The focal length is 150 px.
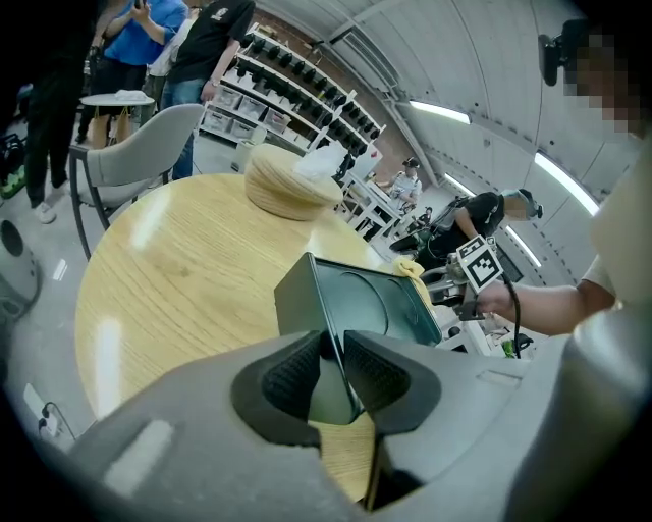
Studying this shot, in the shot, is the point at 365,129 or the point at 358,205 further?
the point at 365,129

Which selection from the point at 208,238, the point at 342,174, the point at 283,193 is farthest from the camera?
the point at 342,174

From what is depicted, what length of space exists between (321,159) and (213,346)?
0.33 meters

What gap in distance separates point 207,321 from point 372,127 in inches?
156.06

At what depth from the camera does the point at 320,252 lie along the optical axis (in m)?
0.31

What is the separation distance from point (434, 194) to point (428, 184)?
49.8 cm

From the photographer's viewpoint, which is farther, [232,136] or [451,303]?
[232,136]

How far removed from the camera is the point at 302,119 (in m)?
2.22

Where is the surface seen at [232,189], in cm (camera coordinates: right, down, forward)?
(-19.1, -13.5, 26.2)

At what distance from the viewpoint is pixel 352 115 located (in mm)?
2413

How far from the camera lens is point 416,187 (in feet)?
6.71

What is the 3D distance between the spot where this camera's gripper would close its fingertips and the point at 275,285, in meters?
0.12

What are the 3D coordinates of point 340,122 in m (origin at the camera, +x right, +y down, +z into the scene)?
(0.233, -2.640, 2.458)

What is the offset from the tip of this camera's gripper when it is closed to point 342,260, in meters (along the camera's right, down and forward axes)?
(0.024, -0.046, 0.237)

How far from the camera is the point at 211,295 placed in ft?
0.46

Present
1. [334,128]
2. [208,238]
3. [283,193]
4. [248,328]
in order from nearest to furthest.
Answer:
[248,328] < [208,238] < [283,193] < [334,128]

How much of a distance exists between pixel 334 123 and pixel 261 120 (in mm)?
1372

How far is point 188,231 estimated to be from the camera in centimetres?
15.9

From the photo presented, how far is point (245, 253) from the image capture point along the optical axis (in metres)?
0.20

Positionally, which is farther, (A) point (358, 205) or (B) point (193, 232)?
(A) point (358, 205)

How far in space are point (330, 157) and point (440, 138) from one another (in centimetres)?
476.5

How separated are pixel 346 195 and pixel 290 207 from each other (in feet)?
7.20

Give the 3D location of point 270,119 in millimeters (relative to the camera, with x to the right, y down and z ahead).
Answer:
(-1006, -2367, 2034)

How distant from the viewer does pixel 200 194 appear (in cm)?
20.0

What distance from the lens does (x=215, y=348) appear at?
0.376 ft

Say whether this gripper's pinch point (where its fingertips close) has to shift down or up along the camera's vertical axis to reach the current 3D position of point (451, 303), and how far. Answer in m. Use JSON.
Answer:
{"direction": "down", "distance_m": 0.048}

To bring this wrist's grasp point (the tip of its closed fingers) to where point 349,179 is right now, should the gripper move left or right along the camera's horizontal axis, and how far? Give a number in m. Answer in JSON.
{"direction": "right", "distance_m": 0.317}
